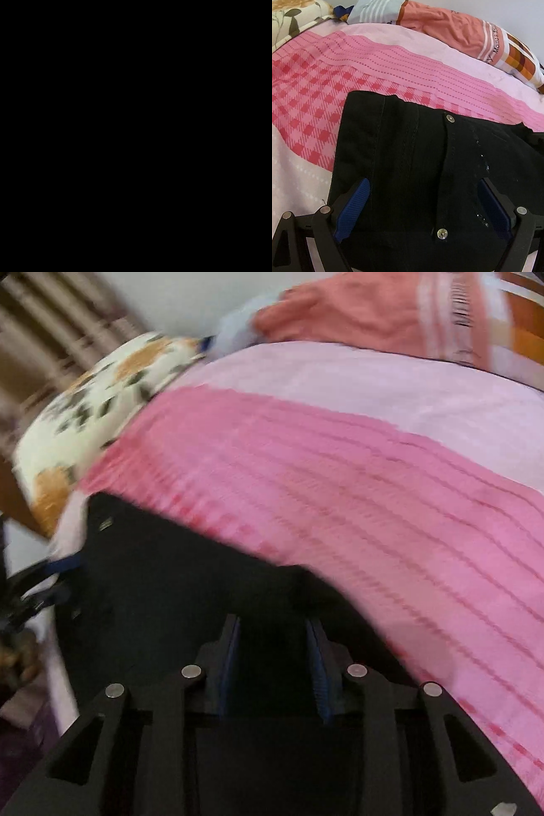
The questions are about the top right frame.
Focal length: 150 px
The camera sees the pink bed at <300, 93> at a depth of 168mm.
The direct distance between the point at <457, 49> and the pink bed at <300, 93> works out to 422mm.
In the depth comparison of the point at <457, 49> and the point at <480, 83>, the closer one is the point at <480, 83>.
In the comparison between the point at <453, 204> and the point at <429, 39>, the closer to the camera is the point at <453, 204>.
The camera is separated from the point at <473, 221> by 112mm.
The camera is separated from the point at <459, 238> by 102mm.
